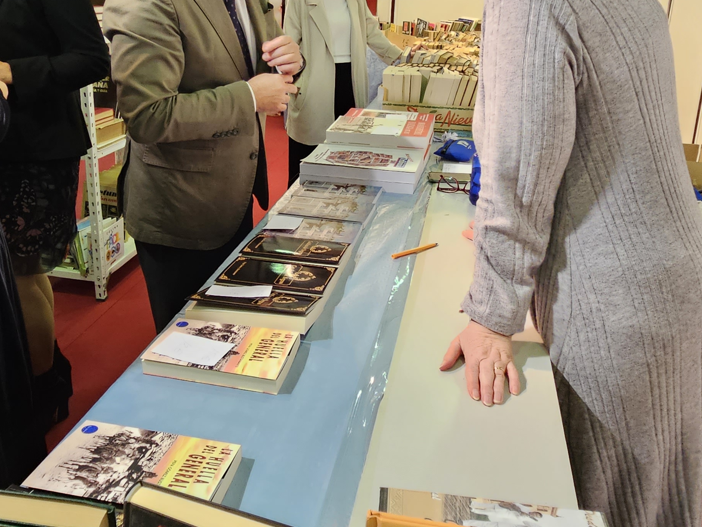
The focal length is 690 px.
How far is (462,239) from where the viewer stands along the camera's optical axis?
176 cm

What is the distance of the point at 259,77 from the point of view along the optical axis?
173cm

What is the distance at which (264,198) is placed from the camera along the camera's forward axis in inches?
83.3

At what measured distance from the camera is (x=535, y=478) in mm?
974

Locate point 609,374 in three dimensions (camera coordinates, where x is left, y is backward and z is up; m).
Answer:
(-0.42, -1.20, -0.18)

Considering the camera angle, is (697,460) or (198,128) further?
(198,128)

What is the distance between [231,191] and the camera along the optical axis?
1813 mm

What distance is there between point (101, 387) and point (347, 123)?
56.7 inches

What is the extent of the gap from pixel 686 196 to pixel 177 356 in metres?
0.87

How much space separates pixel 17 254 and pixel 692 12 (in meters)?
5.21

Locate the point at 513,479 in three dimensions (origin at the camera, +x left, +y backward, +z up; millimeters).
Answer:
(-210, -969, -279)

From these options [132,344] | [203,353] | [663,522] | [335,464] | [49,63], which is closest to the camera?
[335,464]

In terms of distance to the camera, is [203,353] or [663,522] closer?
[203,353]

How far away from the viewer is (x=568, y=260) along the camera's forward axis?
1.17 m

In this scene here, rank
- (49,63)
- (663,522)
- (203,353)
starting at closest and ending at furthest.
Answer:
(203,353)
(663,522)
(49,63)

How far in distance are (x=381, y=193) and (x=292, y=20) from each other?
1.86 meters

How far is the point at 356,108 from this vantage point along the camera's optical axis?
363 centimetres

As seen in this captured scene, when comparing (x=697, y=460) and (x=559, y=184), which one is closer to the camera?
(x=559, y=184)

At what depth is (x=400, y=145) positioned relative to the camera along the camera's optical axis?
7.68 ft

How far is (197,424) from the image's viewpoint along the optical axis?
1041mm

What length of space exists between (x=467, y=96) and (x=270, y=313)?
214 cm

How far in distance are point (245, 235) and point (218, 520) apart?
1554 millimetres

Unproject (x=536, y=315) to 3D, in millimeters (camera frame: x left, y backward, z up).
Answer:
(-332, -1302, -87)
